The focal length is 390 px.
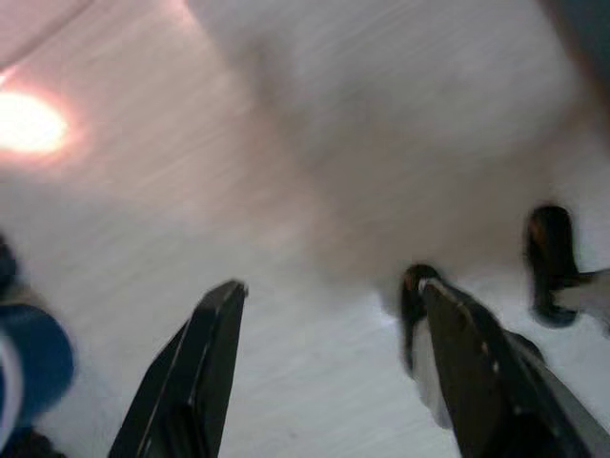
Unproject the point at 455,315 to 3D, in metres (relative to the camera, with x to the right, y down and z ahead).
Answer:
(0.035, 0.021, 0.091)

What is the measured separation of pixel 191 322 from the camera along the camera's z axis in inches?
3.25

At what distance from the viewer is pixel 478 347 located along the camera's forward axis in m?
0.079

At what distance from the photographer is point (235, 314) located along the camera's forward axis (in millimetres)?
99

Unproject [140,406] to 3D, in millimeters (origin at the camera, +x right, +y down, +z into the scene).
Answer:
(-29, 31, 67)

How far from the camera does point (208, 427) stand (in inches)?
2.98

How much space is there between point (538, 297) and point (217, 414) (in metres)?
0.667

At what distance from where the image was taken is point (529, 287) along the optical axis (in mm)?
628

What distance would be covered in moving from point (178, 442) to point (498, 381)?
59 millimetres

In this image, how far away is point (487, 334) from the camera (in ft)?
0.260

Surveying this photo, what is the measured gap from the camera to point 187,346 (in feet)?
0.253

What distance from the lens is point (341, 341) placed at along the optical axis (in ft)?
2.100

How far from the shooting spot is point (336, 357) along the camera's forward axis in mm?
642

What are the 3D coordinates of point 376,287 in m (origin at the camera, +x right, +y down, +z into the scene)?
(0.112, 0.099, 0.643)
